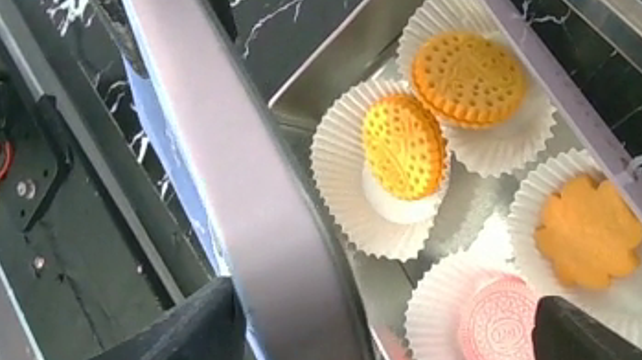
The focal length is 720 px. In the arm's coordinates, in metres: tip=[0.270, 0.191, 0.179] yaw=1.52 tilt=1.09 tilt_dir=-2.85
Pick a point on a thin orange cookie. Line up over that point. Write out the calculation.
Thin orange cookie: pixel (405, 147)
Where the gripper would land: (616, 302)
Error right in the picture: about -0.082 m
Error up in the picture: about 0.069 m
Picture right, in the arm's axes = (cos(yaw), sin(yaw)) = (cos(1.52), sin(1.52)) = (0.051, 0.999)
Picture up, in the arm's axes = (-sin(yaw), cos(yaw)) = (-0.999, 0.051)
Move = error right * picture right + error up * picture up = -0.082 * (0.051, 0.999) + 0.069 * (-0.999, 0.051) = (-0.073, -0.078) m
Goal = tip + move = (0.270, 0.191) + (-0.073, -0.078) = (0.197, 0.113) m
Distance to move = sqrt((-0.073)^2 + (-0.078)^2) = 0.107 m
Lined up before moving (within 0.02 m)? 0.107 >= 0.02, so no
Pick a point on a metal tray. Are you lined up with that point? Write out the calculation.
Metal tray: pixel (359, 50)
Where the gripper would land: (616, 302)
Error right in the picture: about -0.105 m
Error up in the picture: about 0.118 m
Picture right, in the arm's axes = (cos(yaw), sin(yaw)) = (cos(1.52), sin(1.52)) = (0.051, 0.999)
Picture up, in the arm's axes = (-sin(yaw), cos(yaw)) = (-0.999, 0.051)
Move = error right * picture right + error up * picture up = -0.105 * (0.051, 0.999) + 0.118 * (-0.999, 0.051) = (-0.123, -0.099) m
Goal = tip + move = (0.270, 0.191) + (-0.123, -0.099) = (0.147, 0.092) m
Distance to move = sqrt((-0.123)^2 + (-0.099)^2) = 0.158 m
Lined up (within 0.02 m)? 0.158 >= 0.02, so no
